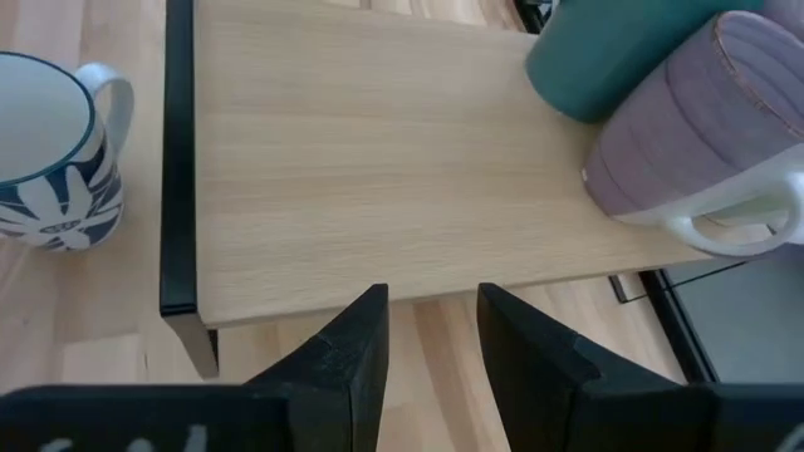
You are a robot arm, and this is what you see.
(1) What would it take, sideways and vertically, for the arm to point at the shelf board at <377, 163>, in mm?
Solution: 23 mm left, 10 mm up
(2) Depth to the shelf board at <377, 163>, please. I need it in mm.
Solution: 225 mm
